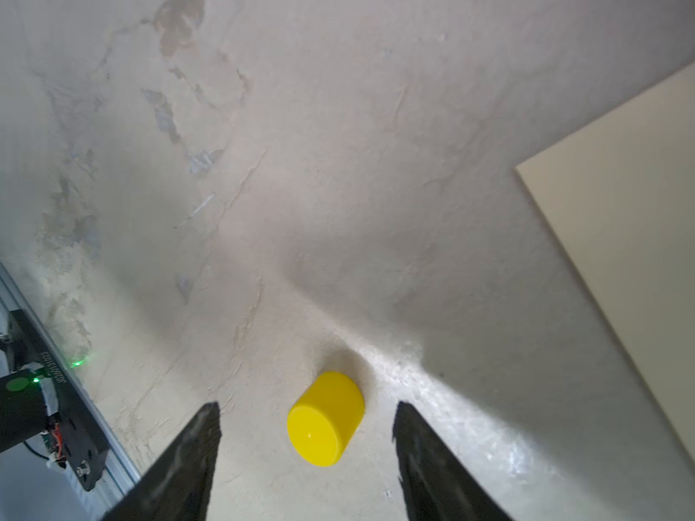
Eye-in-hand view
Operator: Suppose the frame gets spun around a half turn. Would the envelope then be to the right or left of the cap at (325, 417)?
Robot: left
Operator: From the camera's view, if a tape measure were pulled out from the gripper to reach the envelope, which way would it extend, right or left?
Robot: right
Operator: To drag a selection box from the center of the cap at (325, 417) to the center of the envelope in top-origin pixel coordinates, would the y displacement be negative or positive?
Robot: negative
